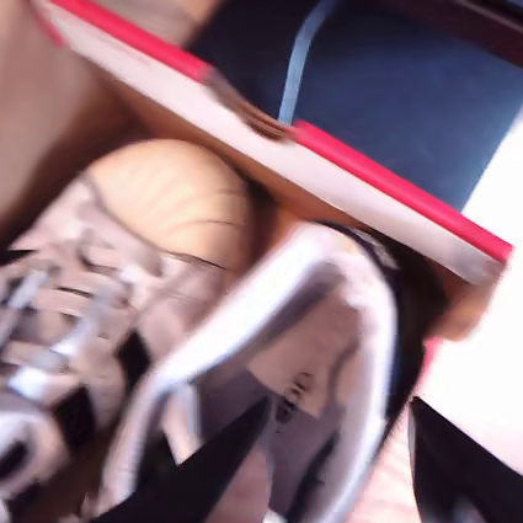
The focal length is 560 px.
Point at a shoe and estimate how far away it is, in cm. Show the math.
Position in the image: (44, 339)
Opposite edges: (0, 264), (126, 392)
Size in the image = √((126 - 0)² + (392 - 264)²) = 180 px
Real size ≈ 7.1 cm
Distance = focal length · real size / size in the image = 560 · 7.1 / 180 = 22.1 cm
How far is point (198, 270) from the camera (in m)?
0.239
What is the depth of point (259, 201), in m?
0.291
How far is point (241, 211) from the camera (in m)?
0.257
